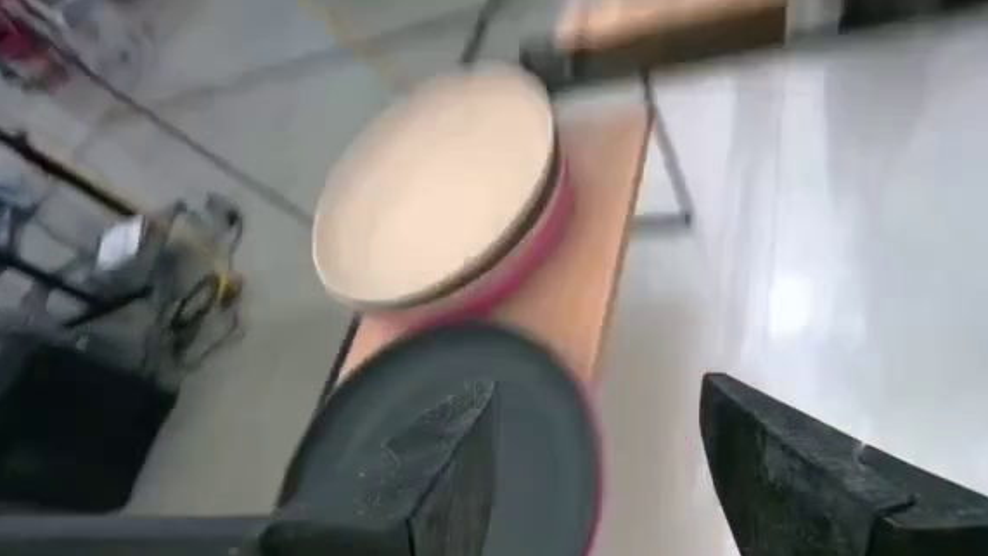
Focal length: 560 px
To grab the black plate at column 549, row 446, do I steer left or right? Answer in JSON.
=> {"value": "left"}
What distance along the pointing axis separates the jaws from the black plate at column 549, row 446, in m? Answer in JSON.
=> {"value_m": 0.16}
